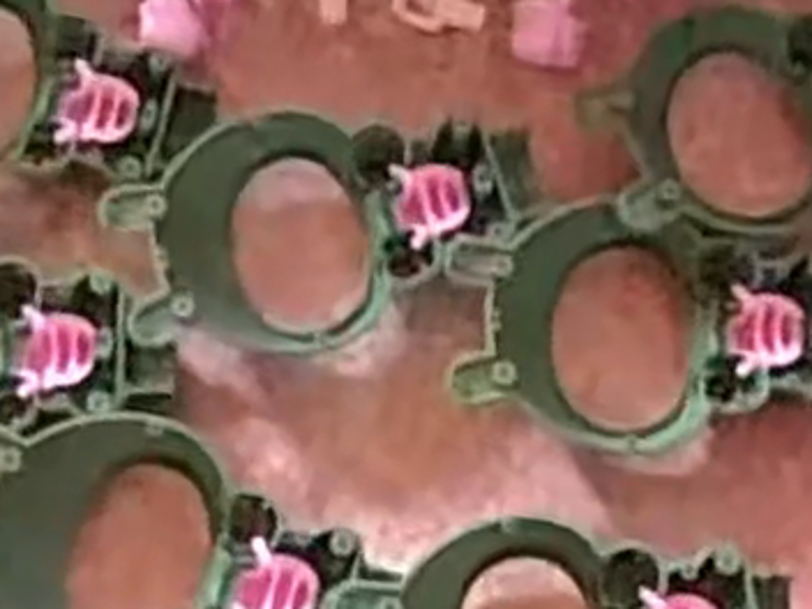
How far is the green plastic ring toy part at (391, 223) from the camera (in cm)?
37.0
